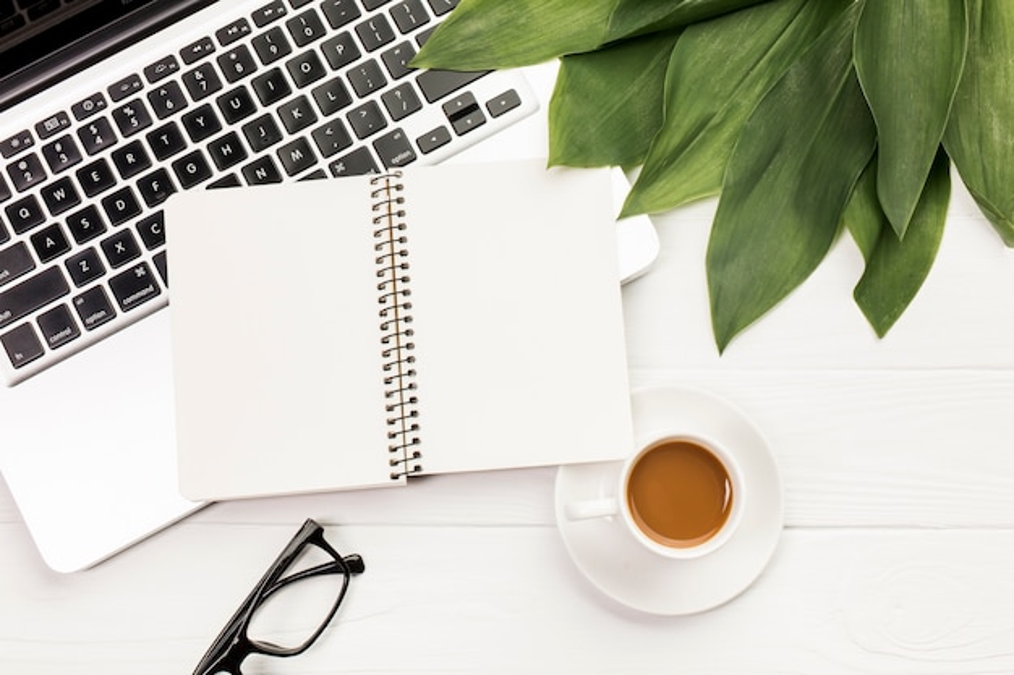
Jaw opening for the metal spiral binding, in m? Leave out the unit.
0.014
Find the bigger object: the metal spiral binding or the white coffee cup.
metal spiral binding
I'd like to know the width of the green leaf at x=893, y=251. Report lengths in m. Leave out the unit.
0.045
Does a 0.26 m opening suffice to grasp the white saucer across its width?
yes
